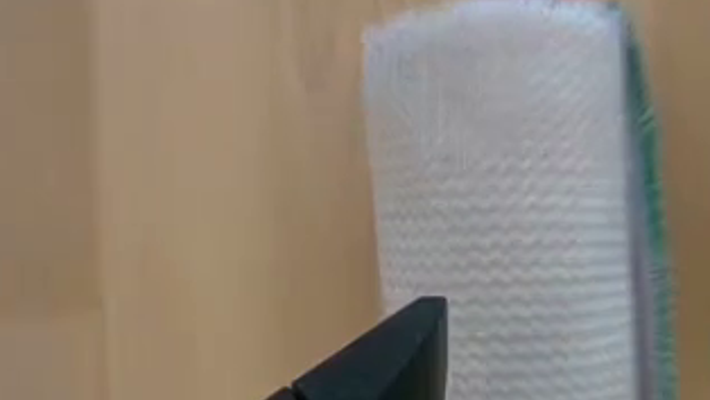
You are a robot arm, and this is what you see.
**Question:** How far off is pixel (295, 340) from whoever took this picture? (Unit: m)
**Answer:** approx. 0.201 meters

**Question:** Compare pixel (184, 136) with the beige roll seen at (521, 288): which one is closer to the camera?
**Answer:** the beige roll seen at (521, 288)

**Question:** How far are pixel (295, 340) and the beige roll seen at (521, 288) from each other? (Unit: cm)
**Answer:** approx. 7.1 centimeters

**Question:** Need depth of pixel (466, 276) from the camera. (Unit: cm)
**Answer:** approx. 15.8 centimeters

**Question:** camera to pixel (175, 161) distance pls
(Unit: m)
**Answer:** approx. 0.208 meters

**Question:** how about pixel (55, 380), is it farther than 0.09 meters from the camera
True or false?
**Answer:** true

